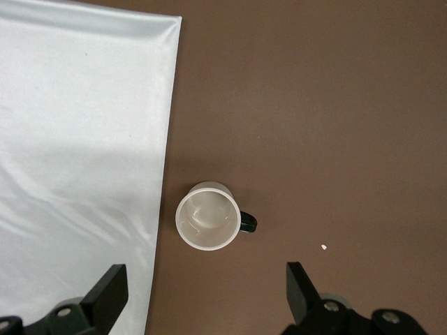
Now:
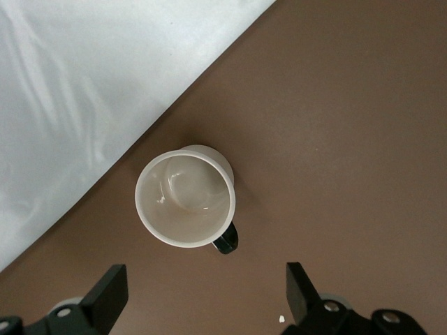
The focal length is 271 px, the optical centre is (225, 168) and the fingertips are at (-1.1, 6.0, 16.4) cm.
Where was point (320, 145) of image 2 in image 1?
[258, 133]
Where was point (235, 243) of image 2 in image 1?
[254, 221]
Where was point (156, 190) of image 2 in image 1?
[191, 228]
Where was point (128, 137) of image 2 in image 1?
[154, 212]
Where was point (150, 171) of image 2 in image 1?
[179, 220]
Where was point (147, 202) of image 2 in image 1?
[192, 238]
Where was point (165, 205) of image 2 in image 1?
[202, 232]
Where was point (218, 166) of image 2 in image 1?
[213, 189]
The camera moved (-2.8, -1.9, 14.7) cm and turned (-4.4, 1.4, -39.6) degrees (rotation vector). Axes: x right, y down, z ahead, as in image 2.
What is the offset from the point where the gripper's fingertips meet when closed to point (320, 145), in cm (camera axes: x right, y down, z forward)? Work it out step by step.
Same point in image 1: (258, 133)
Lens distortion: small
Corrected for the turn = (258, 133) rotated by (4.4, -1.4, 39.6) degrees = (274, 141)
Parallax in x = 274 − 320 = -46 px
Pixels from centre = 274 − 225 = 49 px
Depth = (focal length × move right − pixels from centre × move ahead) ÷ parallax = (271 × (-2.8) − 49 × 14.7) ÷ (-46) = (-758.8 − 720.3) ÷ (-46) = -1479.1 ÷ (-46) = 32.2 cm
Right of the camera = (x − centre x) × depth ÷ focal length = (320 − 225) × 32.2 ÷ 271 = 11.3 cm
Down from the camera = (y − centre y) × depth ÷ focal length = (145 − 168) × 32.2 ÷ 271 = -2.7 cm
From the fingertips = (right, down, depth) − fingertips = (11.3, -2.7, 32.2) − (-1.1, 6.0, 16.4) = (12.4, -8.7, 15.8) cm
Between the fingers? no
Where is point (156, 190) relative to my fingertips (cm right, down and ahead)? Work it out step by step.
Same point in image 1: (191, 228)
Lens distortion: small
Corrected for the turn = (191, 228) rotated by (4.4, -1.4, 39.6) degrees = (162, 171)
Parallax in y = 171 − 190 = -19 px
Pixels from centre = 171 − 168 = 3 px
Depth = (focal length × move down − pixels from centre × move ahead) ÷ parallax = (271 × (-1.9) − 3 × 14.7) ÷ (-19) = (-514.9 − 44.1) ÷ (-19) = -559 ÷ (-19) = 29.4 cm
Right of the camera = (x − centre x) × depth ÷ focal length = (156 − 225) × 29.4 ÷ 271 = -7.5 cm
Down from the camera = (y − centre y) × depth ÷ focal length = (190 − 168) × 29.4 ÷ 271 = 2.4 cm
From the fingertips = (right, down, depth) − fingertips = (-7.5, 2.4, 29.4) − (-1.1, 6.0, 16.4) = (-6.4, -3.6, 13.0) cm
Between the fingers? no
